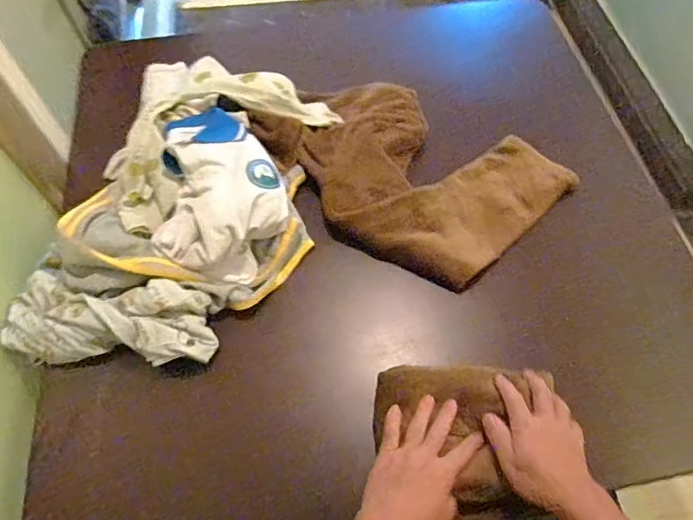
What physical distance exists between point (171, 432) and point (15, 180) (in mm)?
435

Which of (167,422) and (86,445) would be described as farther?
(167,422)

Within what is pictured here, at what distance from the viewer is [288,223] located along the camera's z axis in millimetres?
747

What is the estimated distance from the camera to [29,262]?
80.9cm

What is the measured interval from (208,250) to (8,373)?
0.340 metres

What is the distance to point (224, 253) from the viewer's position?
2.274 ft

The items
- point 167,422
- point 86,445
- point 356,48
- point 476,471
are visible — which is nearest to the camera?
point 476,471

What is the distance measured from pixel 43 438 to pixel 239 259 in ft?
1.104

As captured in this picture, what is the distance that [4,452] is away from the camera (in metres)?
0.722

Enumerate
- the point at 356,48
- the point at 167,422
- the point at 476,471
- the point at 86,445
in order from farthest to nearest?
the point at 356,48 > the point at 167,422 > the point at 86,445 > the point at 476,471

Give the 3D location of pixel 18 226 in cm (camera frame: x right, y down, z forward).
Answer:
(-48.6, -5.0, 79.0)

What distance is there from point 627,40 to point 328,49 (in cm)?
97.1

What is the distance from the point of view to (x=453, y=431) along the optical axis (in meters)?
0.618

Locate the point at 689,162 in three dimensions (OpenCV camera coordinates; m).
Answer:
(0.919, -0.261, 1.335)

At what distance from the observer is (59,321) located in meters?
0.694

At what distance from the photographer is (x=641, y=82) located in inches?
57.15

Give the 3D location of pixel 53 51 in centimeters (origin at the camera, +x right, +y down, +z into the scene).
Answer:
(-54.6, -38.9, 99.0)

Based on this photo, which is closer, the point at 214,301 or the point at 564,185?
the point at 214,301

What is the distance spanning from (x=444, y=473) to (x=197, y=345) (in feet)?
1.151

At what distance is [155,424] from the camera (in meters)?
0.768

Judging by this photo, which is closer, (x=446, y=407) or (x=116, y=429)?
(x=446, y=407)

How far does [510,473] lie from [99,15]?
113.8 cm

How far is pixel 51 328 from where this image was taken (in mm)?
693
